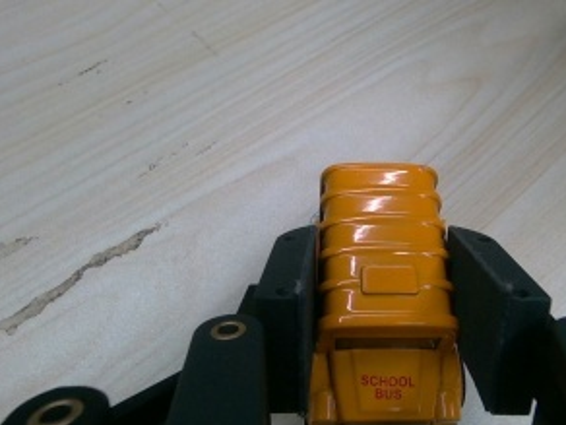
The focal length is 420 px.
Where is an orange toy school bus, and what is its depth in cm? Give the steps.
Pixel: (386, 369)
Edge pixels: (320, 297), (448, 297)
Size in pixels = 448 - 320 = 128 px
Physical size ≈ 2.8 cm
Depth = focal length × physical size / size in pixels = 420 × 2.8 / 128 = 9.2 cm
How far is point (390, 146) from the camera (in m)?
0.164
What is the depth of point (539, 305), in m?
0.073
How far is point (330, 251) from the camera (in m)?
0.096
